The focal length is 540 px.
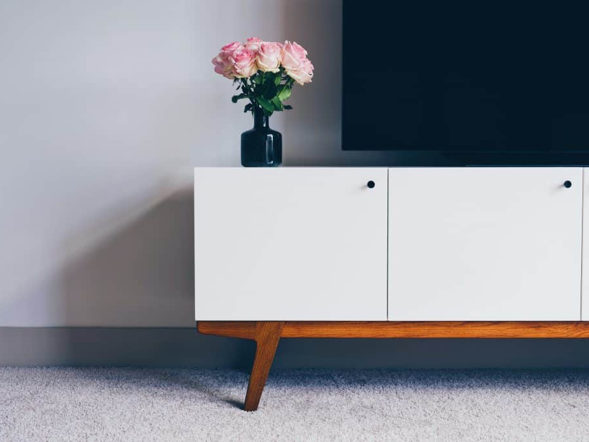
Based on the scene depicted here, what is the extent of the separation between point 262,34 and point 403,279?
0.76m

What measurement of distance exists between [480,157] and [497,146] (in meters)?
0.06

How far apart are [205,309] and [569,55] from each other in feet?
3.39

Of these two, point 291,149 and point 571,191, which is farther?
point 291,149

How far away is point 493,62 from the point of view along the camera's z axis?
1291 millimetres

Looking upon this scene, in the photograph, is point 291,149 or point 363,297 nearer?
point 363,297

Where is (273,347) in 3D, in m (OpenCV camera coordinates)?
(-0.04, 0.27, 1.18)

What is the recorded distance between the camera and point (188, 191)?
148cm

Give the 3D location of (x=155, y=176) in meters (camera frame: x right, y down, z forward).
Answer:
(-0.38, -0.12, 1.48)

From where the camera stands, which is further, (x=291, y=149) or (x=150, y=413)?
(x=291, y=149)

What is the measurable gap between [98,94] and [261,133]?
20.1 inches

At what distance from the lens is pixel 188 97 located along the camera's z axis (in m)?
1.47

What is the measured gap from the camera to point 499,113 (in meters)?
1.30

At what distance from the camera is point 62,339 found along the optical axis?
1499 mm

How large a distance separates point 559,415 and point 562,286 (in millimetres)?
282

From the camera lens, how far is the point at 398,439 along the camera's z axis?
106 cm

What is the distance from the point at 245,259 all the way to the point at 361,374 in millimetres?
510

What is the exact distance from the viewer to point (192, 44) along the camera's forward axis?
4.78 feet

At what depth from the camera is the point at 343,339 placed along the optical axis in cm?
148

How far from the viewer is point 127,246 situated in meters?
1.50

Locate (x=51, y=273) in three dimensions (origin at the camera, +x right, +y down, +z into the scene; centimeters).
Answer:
(-67, 14, 150)
